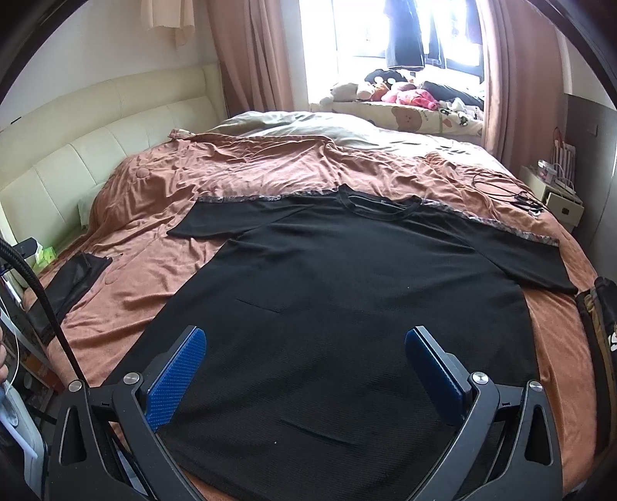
Query: Say the depth of the black T-shirt at (347,293). Measure in inches.
Result: 14.5
Query: What's the camera's distance to the brown bedspread at (247,166) (inches)?
Result: 34.8
Query: What's the 3D distance the brown bedspread at (247,166) to the black T-shirt at (347,293) (inches)?
Result: 28.7
Query: From where this photo was taken, how far away is pixel (179,165) (inches)?
Result: 32.6
Query: Work out how far pixel (470,152) is from pixel (179,165). Measure in inches.
Result: 56.9
Query: Figure out whether pixel (367,103) or pixel (470,152) is nearer the camera.
Result: pixel (470,152)
Query: Would pixel (170,305) be more than 30 inches from the camera in this shot? Reply YES or NO.
Result: NO.
Query: Please tell me the depth of pixel (185,110) as seen from the camera. Measure in inches.
Result: 49.5
